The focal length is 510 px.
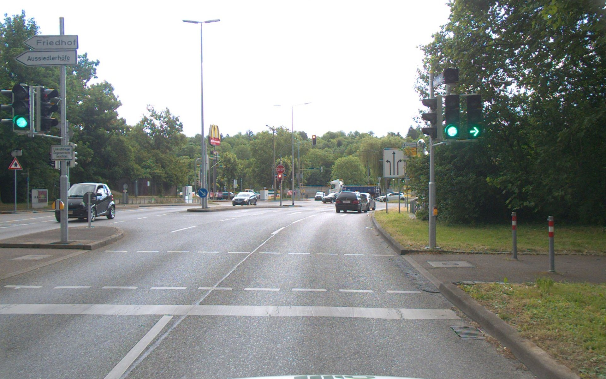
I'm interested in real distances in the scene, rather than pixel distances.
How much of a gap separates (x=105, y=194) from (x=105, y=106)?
26587 mm

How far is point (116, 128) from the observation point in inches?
1829

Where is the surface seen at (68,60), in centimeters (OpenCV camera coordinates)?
(-557, -279, 1182)

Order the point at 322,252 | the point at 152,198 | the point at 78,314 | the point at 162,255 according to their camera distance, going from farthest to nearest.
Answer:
the point at 152,198 > the point at 322,252 > the point at 162,255 > the point at 78,314

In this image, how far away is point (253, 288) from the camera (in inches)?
303

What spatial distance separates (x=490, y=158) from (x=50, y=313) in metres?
18.9

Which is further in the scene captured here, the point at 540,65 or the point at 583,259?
the point at 540,65

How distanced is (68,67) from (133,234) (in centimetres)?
559

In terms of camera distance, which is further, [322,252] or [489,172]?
[489,172]

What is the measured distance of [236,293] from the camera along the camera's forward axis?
7339 millimetres

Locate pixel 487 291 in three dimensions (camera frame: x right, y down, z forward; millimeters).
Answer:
(2449, 1360, 6947)

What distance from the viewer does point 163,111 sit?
5836 centimetres

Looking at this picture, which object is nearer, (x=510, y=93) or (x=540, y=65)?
(x=540, y=65)

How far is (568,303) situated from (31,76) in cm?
4509

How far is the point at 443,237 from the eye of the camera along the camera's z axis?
47.6 feet

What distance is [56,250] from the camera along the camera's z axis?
1142 cm

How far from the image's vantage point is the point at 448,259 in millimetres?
10641

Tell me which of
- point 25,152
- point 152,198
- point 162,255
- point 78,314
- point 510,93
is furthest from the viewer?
point 152,198

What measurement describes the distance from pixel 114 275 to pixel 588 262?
893 cm

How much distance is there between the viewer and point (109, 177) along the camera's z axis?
47.1 meters

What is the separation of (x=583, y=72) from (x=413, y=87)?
6.10 metres

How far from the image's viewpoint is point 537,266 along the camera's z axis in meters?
9.69

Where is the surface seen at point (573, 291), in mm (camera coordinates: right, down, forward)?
(3443, 1297, 6615)
